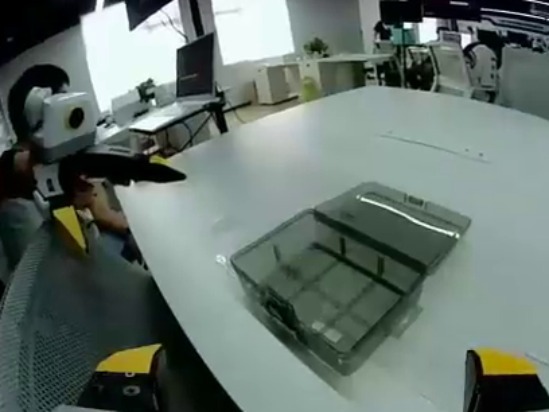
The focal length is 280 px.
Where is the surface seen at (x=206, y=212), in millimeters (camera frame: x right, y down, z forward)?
(-118, 10, 482)

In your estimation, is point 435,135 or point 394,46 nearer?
point 435,135

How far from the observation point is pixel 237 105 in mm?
4807

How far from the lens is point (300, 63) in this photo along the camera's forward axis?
12.688 ft

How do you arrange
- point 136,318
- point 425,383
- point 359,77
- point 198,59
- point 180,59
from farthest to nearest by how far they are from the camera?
point 359,77 → point 180,59 → point 198,59 → point 136,318 → point 425,383

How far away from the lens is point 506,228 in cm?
28.7

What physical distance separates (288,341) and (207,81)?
88.1cm

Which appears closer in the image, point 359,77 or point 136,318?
point 136,318

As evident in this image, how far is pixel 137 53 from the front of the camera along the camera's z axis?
3506 millimetres

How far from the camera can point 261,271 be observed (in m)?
0.318

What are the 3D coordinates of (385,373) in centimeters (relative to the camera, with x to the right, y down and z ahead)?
(8.9, 13.8, 19.0)

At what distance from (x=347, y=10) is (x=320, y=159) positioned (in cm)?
635.9

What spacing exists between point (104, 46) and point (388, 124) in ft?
14.489

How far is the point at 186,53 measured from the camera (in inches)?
38.13

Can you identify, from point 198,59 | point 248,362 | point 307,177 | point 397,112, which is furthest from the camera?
point 198,59

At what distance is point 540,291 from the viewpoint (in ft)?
0.631

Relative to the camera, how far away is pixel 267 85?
14.587 feet

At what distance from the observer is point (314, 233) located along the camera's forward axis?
345mm

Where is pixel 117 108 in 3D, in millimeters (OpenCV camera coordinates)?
(-1431, -887, 2164)

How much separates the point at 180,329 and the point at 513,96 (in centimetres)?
135.6

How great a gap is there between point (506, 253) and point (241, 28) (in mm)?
5305

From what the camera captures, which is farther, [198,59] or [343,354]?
[198,59]

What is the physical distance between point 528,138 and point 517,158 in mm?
195
